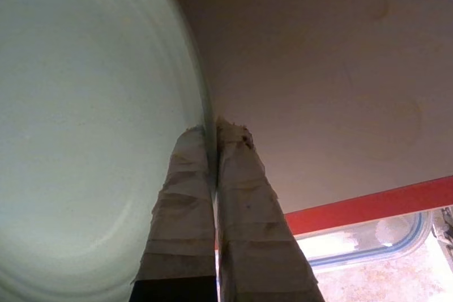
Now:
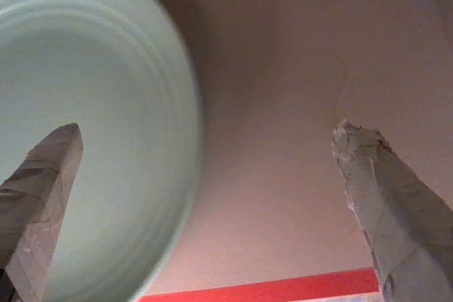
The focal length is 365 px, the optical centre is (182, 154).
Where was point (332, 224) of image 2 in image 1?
[388, 134]
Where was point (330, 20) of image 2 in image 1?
out of view
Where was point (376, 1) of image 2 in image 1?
out of view
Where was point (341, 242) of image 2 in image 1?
[400, 154]
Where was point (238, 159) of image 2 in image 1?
[269, 74]
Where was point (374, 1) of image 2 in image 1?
out of view
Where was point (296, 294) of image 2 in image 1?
[350, 216]
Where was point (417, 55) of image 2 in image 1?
out of view
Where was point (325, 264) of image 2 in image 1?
[382, 180]
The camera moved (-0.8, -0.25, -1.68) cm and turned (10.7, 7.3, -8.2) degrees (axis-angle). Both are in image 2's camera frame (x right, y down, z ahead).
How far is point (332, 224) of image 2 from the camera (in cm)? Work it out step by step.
Match in image 1: (388, 134)
Lens distortion: small
With the camera's turn undone = (388, 134) rotated by (-10.7, -7.3, 8.2) degrees = (329, 227)
Parallax in x = 329 - 332 = -3 px, too small to triangulate
Depth ≈ 15.7 cm
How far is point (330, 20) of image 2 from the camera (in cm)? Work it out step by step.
Match in image 1: out of view, so can't triangulate
Depth ≈ 17.2 cm
